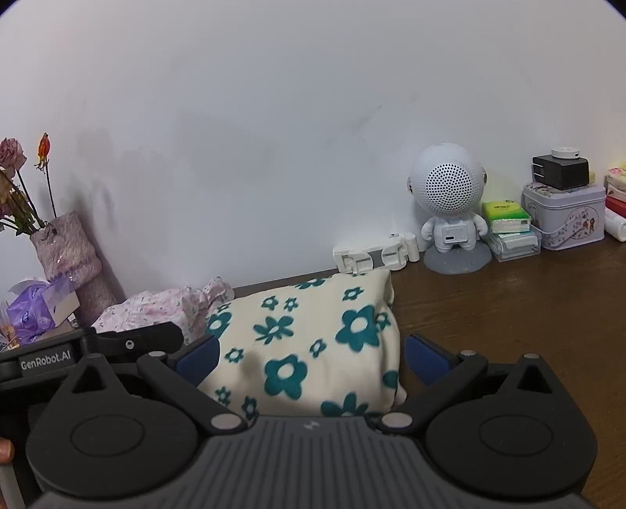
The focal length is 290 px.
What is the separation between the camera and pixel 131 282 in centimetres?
51.9

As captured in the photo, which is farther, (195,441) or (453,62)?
(453,62)

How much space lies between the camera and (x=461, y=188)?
0.820 ft

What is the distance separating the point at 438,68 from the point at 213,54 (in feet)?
0.935

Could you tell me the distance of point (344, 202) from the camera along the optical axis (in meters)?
0.360

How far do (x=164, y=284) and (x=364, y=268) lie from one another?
37.2 cm

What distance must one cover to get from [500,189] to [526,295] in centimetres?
15.8

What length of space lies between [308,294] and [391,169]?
7.93 inches

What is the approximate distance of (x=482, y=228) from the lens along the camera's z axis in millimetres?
279

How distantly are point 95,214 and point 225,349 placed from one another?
501mm

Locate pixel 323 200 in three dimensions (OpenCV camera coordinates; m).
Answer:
(0.013, -0.083, 0.364)

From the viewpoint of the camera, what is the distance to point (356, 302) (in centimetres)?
17.7

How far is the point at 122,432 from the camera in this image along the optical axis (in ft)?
0.140

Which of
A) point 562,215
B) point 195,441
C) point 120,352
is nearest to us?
point 195,441

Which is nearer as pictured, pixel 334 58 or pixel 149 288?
pixel 334 58

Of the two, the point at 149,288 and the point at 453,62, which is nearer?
the point at 453,62

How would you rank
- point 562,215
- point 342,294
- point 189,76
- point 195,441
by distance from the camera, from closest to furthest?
point 195,441
point 342,294
point 562,215
point 189,76

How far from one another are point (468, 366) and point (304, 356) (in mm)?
102

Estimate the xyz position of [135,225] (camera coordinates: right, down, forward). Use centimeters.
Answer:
(-31.8, -7.2, 45.3)

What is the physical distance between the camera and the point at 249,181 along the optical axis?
37.4 cm

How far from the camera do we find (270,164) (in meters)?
0.358

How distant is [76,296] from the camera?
42.2 cm

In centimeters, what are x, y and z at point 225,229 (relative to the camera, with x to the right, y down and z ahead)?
(-12.9, -5.3, 41.5)
